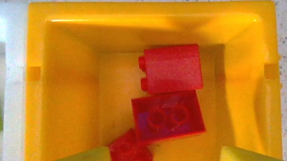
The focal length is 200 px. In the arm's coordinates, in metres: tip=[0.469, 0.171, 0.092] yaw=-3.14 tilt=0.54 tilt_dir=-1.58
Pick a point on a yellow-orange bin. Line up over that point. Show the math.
Yellow-orange bin: pixel (151, 11)
Where the gripper would land: (164, 137)
Gap right in the picture ≈ -0.006 m
Gap up in the picture ≈ 0.068 m
Picture right, in the arm's axes = (cos(yaw), sin(yaw)) = (cos(-3.14), sin(-3.14)) = (-1.000, -0.002)
Picture up, in the arm's axes = (-sin(yaw), cos(yaw)) = (0.002, -1.000)
Move = gap right × picture right + gap up × picture up = -0.006 × (-1.000, -0.002) + 0.068 × (0.002, -1.000) = (0.006, -0.068) m
Target = tip + move = (0.469, 0.171) + (0.006, -0.068) = (0.475, 0.103) m
Distance to move = √(0.006² + (-0.068)²) = 0.068 m
Lined up to begin with (within 0.02 m)? 0.068 ≥ 0.02, so no
